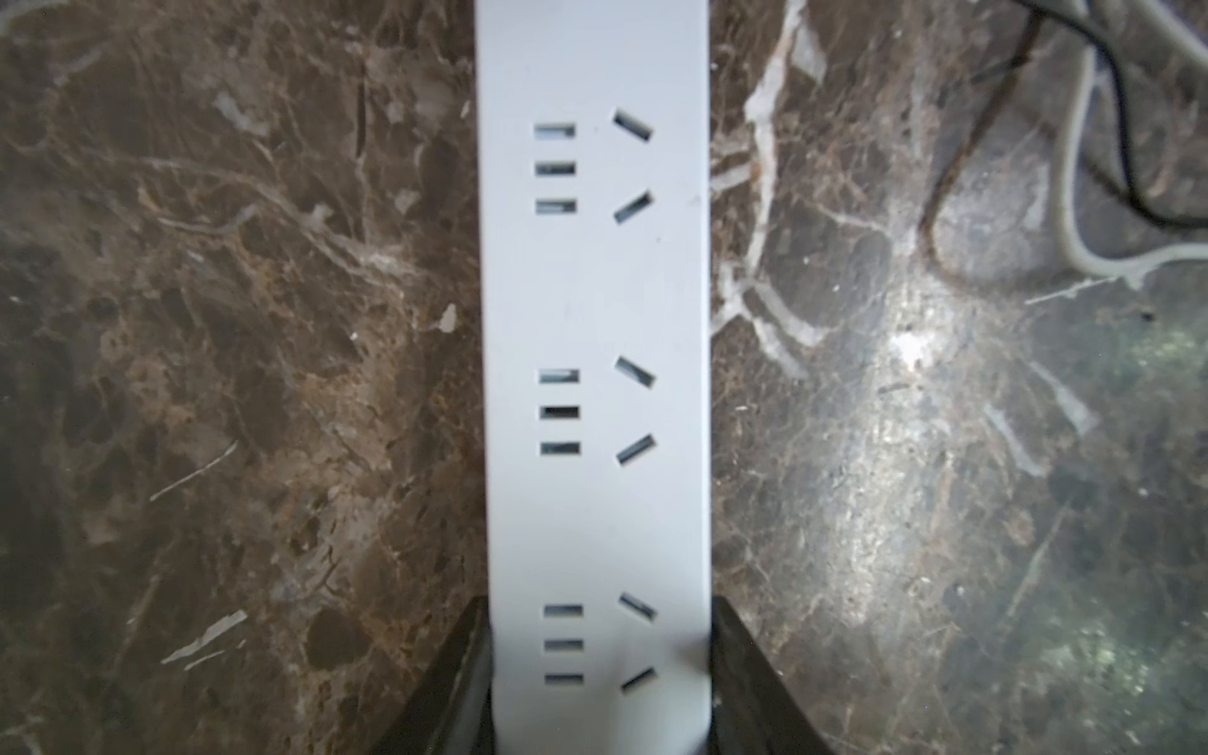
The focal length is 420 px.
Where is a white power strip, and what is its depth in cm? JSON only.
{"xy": [593, 74], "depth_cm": 7.7}
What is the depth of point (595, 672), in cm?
8.1
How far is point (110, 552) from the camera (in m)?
0.112
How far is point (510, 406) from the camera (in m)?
0.079
